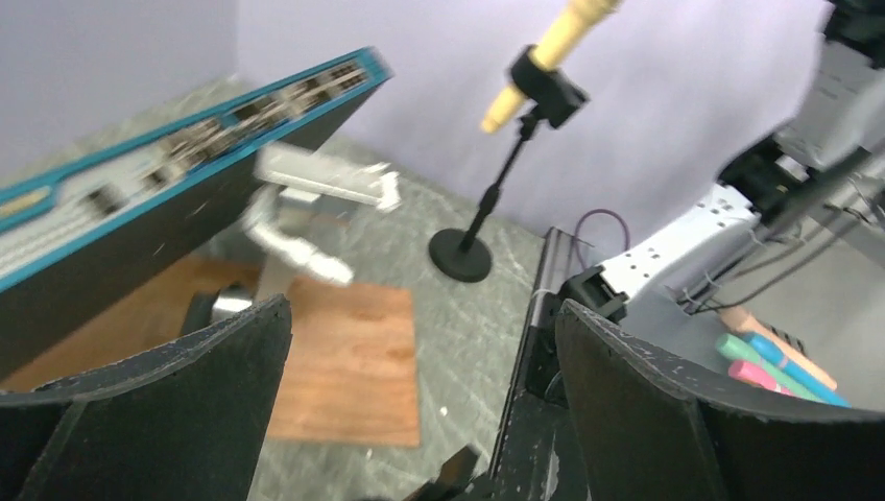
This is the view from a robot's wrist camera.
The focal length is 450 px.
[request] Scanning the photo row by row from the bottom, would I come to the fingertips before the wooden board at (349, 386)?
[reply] no
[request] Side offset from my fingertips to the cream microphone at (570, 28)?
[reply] right by 140 mm
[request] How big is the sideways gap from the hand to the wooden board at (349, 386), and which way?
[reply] left by 101 mm
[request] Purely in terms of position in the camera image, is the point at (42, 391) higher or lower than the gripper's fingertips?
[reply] lower
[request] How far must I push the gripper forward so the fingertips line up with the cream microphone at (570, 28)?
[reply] around 408 mm
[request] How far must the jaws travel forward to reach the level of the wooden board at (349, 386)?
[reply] around 126 mm
